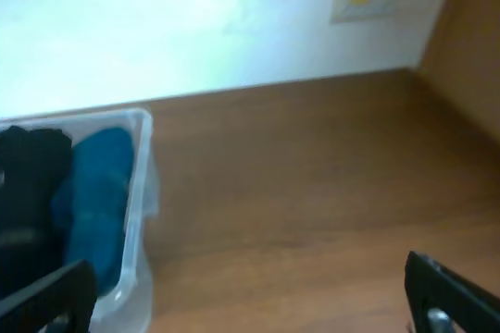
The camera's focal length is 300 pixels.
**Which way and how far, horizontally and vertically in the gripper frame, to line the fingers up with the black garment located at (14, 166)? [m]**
The alignment correction needed for the black garment located at (14, 166) in gripper coordinates is 0.246m left and 0.066m down.

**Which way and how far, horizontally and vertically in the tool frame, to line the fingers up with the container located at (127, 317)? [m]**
To line the gripper up with the container located at (127, 317) in its own frame, it should move 0.127m left and 0.231m down.

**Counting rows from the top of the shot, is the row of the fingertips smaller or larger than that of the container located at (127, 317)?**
The row number is smaller for the fingertips.

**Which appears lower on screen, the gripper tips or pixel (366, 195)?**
The gripper tips are lower in the photo.

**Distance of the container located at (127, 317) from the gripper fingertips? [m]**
The gap between the jaw tips and the container is about 0.311m.

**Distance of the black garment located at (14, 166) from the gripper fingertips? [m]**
The gap between the jaw tips and the black garment located at (14, 166) is about 0.338m.

